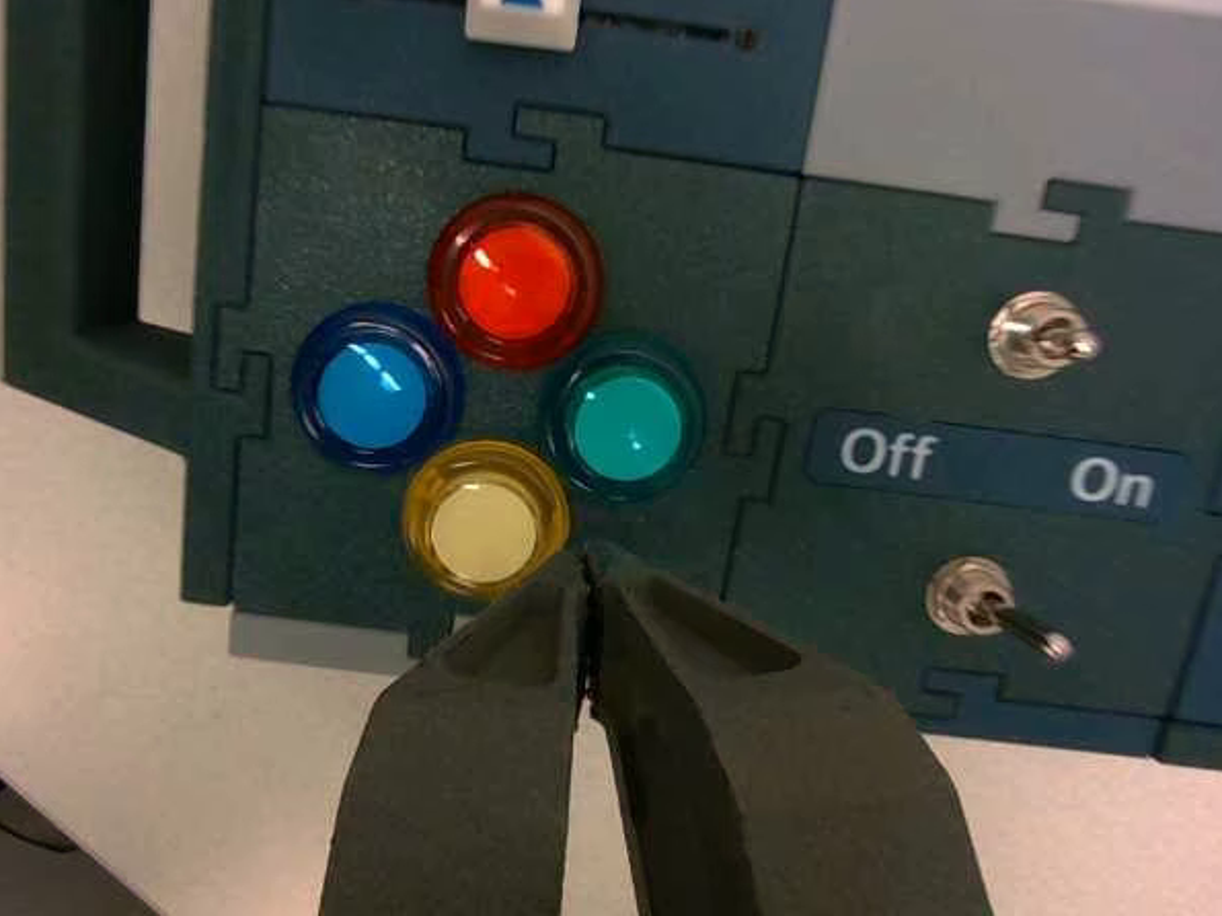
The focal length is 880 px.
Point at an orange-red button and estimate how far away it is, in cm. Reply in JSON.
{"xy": [516, 280], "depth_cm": 15.4}
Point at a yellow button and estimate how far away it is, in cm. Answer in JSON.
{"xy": [485, 518], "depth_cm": 16.4}
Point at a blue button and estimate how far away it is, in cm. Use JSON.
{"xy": [378, 389], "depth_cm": 15.8}
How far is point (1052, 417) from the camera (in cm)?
16.8
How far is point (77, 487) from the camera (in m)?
0.26
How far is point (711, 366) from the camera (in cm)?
16.6
